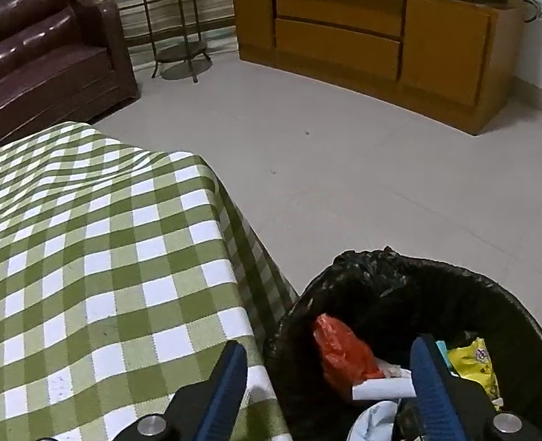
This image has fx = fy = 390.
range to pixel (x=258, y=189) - 117.5 cm
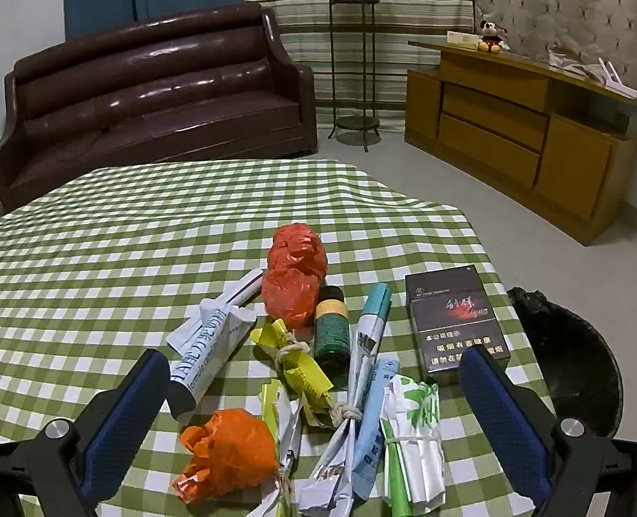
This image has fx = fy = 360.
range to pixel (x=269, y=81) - 205.5 cm
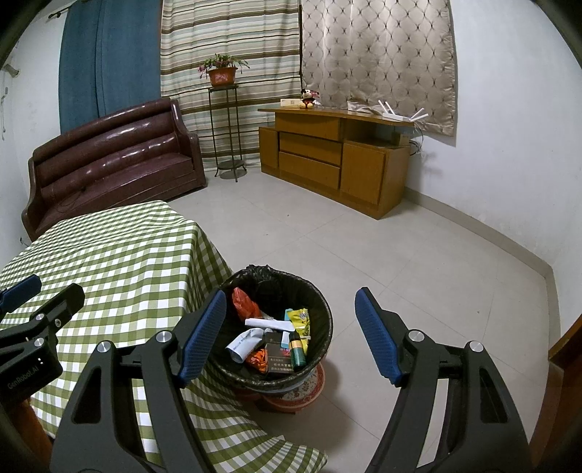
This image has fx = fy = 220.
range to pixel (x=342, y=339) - 79.1 cm
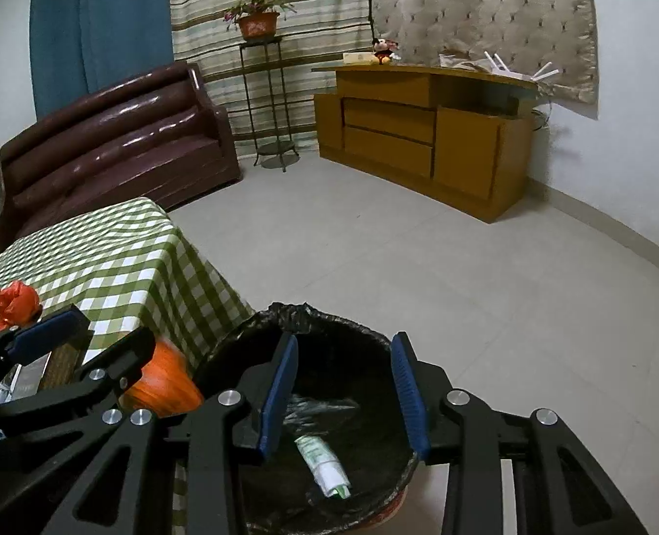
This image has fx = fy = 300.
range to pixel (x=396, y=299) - 98.0 cm
